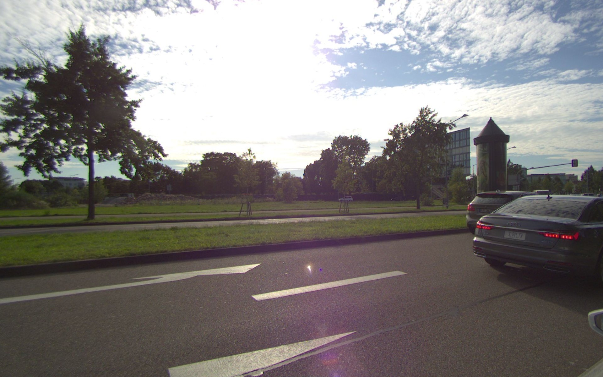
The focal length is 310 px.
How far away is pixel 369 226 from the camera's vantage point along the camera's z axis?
10.5 meters

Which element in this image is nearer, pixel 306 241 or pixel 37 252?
pixel 37 252

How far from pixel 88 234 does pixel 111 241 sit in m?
1.76

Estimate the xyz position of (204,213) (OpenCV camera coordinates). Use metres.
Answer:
(-7.48, 1.67, 23.37)

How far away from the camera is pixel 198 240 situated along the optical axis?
765 centimetres

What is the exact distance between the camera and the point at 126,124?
1726cm

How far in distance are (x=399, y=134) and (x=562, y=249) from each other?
29.7 m

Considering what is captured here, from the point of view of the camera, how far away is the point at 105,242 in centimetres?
711

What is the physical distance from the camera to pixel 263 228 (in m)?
9.71

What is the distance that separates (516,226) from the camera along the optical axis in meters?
4.91

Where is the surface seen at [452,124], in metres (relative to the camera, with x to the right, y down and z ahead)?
(16.06, -6.83, 33.34)

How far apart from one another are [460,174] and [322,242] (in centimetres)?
5864

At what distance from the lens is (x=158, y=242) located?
7.22 metres

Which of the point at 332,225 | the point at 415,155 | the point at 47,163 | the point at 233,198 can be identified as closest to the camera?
the point at 332,225

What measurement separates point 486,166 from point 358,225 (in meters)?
10.1

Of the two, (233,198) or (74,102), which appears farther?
(233,198)

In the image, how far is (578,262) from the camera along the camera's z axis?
4474mm

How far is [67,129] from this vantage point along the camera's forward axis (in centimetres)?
1863

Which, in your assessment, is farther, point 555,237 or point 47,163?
point 47,163

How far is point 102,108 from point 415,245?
1769 centimetres

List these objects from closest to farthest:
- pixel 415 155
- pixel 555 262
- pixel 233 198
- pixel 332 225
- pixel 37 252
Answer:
1. pixel 555 262
2. pixel 37 252
3. pixel 332 225
4. pixel 415 155
5. pixel 233 198

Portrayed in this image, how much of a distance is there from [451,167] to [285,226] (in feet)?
189

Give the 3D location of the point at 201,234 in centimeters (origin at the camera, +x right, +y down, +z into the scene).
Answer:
(-282, 116, 850)
